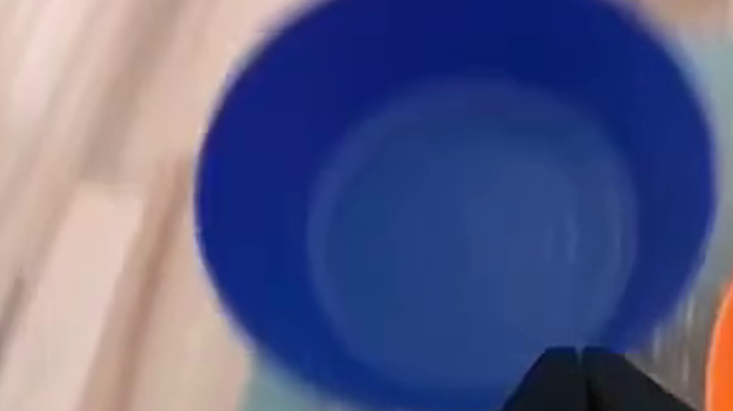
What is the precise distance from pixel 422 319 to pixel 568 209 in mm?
49

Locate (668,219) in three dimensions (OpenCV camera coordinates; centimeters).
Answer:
(7.2, 0.3, 18.5)

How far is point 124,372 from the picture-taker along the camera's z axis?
1.336ft

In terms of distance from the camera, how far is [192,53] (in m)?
0.475

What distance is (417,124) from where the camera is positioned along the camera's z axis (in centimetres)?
23.5

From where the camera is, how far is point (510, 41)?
21.8 cm

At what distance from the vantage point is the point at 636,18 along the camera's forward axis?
0.620ft

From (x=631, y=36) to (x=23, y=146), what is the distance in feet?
1.221

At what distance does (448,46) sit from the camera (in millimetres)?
226

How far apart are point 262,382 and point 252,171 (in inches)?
2.26

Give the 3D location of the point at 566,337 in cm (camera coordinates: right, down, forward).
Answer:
(5.1, 3.3, 20.0)

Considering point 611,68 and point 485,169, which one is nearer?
point 611,68

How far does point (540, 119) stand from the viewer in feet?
0.734

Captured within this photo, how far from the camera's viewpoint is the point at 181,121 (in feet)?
1.503

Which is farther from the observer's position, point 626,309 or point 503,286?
point 503,286

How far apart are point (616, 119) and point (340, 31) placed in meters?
0.076

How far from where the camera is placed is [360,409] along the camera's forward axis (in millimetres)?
175

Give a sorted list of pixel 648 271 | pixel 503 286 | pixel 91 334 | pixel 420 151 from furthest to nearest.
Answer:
pixel 91 334, pixel 420 151, pixel 503 286, pixel 648 271

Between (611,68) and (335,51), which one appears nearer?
(611,68)

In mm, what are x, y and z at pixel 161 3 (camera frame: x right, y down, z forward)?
(-112, -114, 494)

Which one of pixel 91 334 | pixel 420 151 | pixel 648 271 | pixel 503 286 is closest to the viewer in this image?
pixel 648 271

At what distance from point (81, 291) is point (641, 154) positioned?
0.314 metres

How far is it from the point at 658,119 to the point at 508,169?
47mm
